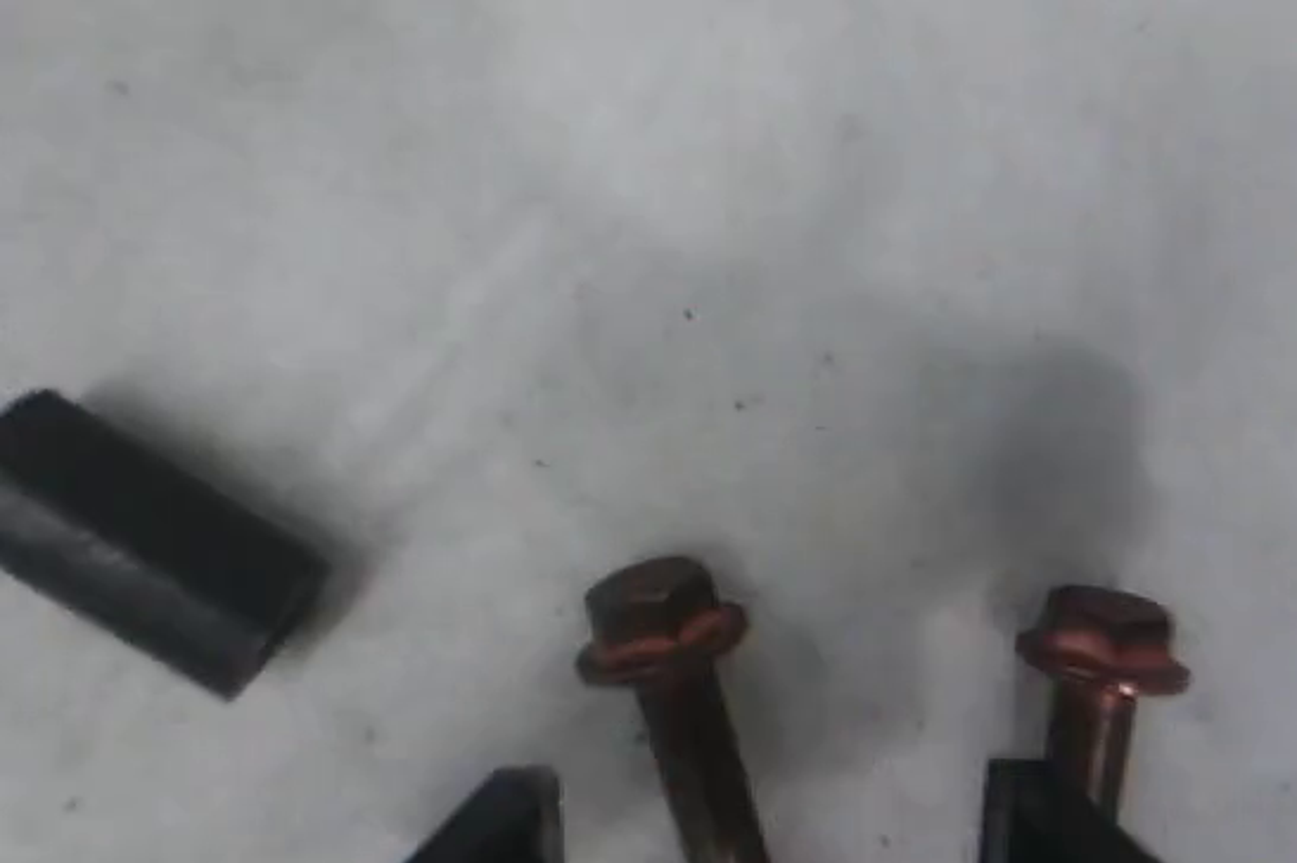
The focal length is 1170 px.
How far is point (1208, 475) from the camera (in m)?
0.163
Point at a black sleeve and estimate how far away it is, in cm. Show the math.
Location: (145, 577)
Opposite edges: (93, 621), (184, 465)
Size in the image = √((184 − 93)² + (621 − 465)²) = 181 px
Physical size ≈ 1.9 cm
Distance = focal length × physical size ÷ size in the image = 1170 × 1.9 ÷ 181 = 12.3 cm
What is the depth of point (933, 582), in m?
0.156
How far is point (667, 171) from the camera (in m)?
0.147
